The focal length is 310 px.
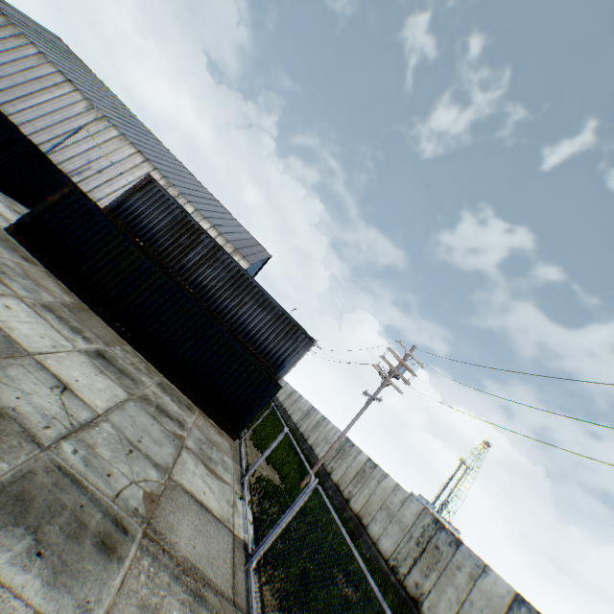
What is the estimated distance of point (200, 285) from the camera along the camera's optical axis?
622 inches

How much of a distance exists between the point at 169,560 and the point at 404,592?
12.1m

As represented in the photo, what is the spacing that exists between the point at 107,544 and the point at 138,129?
56.9 meters

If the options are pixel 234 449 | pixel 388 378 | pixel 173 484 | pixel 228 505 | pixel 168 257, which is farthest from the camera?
pixel 388 378

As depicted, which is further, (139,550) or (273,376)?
(273,376)

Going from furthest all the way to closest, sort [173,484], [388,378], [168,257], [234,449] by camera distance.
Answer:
[388,378], [168,257], [234,449], [173,484]

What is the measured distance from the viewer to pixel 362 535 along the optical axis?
15891mm

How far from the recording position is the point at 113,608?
3588 millimetres

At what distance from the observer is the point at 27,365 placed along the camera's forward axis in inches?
238

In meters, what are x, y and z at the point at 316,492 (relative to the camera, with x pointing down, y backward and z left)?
(10.31, -17.05, -0.51)

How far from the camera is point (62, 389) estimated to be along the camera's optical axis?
6.34 metres

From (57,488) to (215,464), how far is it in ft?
18.6

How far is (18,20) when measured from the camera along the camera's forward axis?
1564 inches

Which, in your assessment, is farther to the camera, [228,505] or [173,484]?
[228,505]

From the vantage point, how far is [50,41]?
43.8 metres

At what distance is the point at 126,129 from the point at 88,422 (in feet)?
158

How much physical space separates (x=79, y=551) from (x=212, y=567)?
2.63 meters

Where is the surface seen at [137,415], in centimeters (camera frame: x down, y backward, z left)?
(284, -800, 441)

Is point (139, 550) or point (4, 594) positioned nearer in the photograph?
point (4, 594)

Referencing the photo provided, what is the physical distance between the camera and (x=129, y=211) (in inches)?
603

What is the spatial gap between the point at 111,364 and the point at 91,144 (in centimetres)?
4096

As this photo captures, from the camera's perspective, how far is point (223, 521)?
7.09 metres

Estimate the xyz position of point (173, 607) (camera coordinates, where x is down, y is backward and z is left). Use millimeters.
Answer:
(4133, -4219, 1839)
